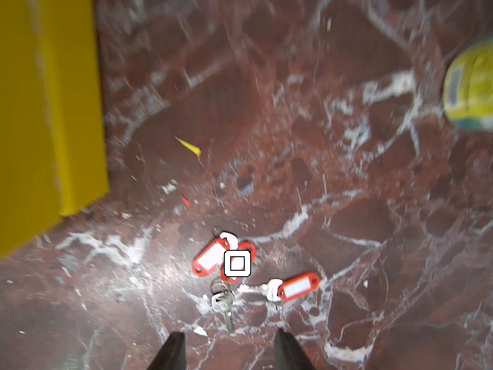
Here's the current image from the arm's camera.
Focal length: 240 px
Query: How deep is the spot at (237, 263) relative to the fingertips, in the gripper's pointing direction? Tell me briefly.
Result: 14.2 cm from the fingertips.
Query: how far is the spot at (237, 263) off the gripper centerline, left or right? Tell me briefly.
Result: About 0.8 cm to the right, I think.
